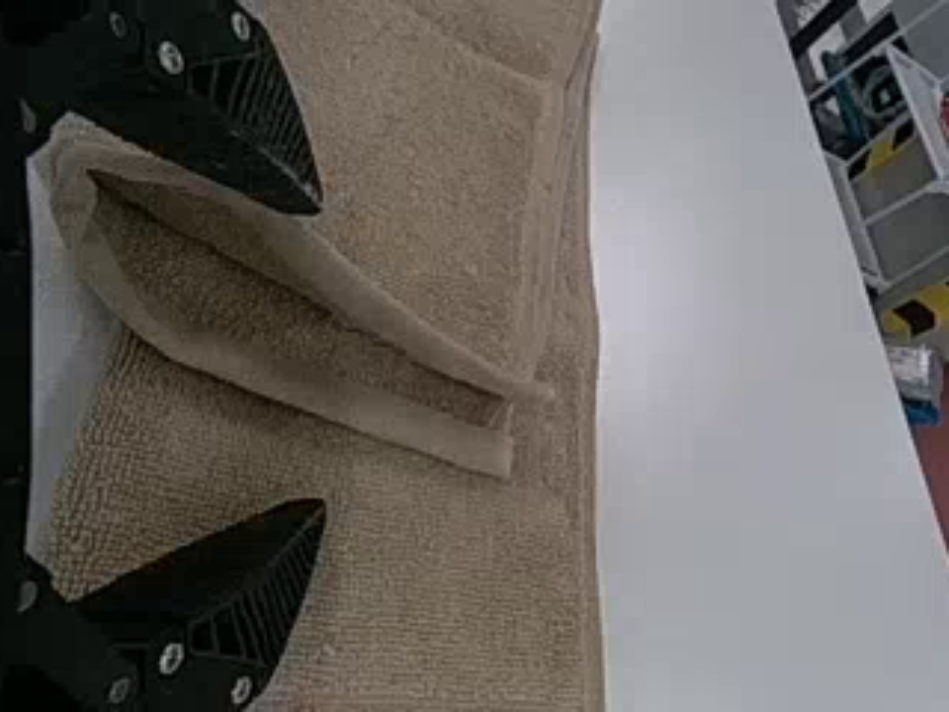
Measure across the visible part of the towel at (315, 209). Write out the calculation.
Real size ~ 17.7 cm
Edge pixels: (52, 177), (555, 239)
Size in the image = sqrt((555 - 52)**2 + (239 - 177)**2) = 507 px
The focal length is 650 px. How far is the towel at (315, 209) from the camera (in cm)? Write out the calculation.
Distance = focal length * real size / size in the image = 650 * 17.7 / 507 = 22.7 cm
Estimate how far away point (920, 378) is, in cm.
192.3
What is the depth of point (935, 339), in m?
2.225
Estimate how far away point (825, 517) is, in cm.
33.5
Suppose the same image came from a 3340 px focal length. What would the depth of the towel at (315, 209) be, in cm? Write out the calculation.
Distance = focal length * real size / size in the image = 3340 * 17.7 / 507 = 116.6 cm
